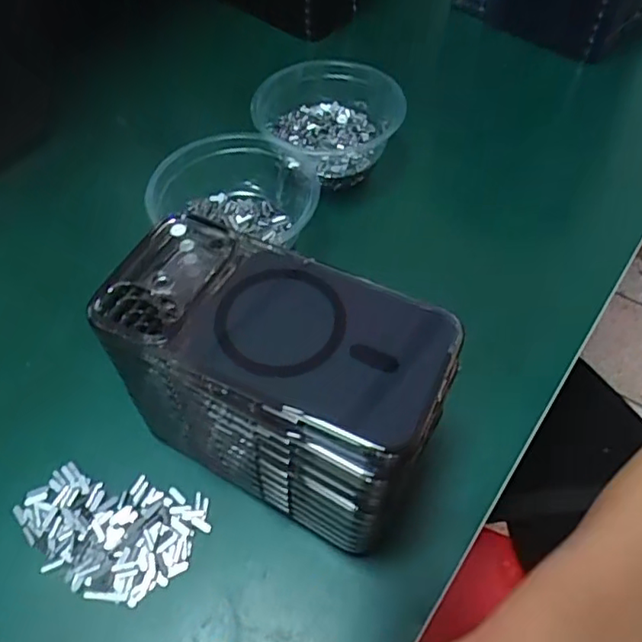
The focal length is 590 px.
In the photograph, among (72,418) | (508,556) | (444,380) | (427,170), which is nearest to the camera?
(444,380)

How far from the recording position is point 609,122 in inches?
28.38

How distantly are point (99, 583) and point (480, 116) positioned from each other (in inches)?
21.82

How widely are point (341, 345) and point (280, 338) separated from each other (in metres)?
0.025

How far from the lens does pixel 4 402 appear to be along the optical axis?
1.208ft

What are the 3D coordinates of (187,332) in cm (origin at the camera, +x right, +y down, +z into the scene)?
(-5.7, 0.5, 25.0)

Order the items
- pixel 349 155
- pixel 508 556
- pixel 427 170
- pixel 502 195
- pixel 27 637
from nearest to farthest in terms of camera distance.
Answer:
pixel 27 637 → pixel 349 155 → pixel 508 556 → pixel 427 170 → pixel 502 195

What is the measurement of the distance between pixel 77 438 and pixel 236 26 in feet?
1.687

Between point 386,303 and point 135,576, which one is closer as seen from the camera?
point 386,303

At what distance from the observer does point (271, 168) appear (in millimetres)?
427

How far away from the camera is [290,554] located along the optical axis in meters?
0.308

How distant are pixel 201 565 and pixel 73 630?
0.067 meters

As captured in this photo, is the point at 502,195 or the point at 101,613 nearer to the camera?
the point at 101,613

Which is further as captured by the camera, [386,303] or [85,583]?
[85,583]

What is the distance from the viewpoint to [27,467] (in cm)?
33.4

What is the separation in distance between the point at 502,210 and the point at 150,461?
2.294 feet

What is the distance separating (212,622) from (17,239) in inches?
12.42

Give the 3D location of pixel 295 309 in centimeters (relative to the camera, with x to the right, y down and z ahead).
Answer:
(-1.1, -0.5, 24.8)

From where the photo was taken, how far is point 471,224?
90.2 centimetres

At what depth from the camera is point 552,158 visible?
0.762 meters

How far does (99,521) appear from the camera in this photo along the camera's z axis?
0.314 metres

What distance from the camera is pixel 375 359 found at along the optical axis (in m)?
0.235

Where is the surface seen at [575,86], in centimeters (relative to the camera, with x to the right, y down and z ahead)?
(25.8, -23.8, 60.1)
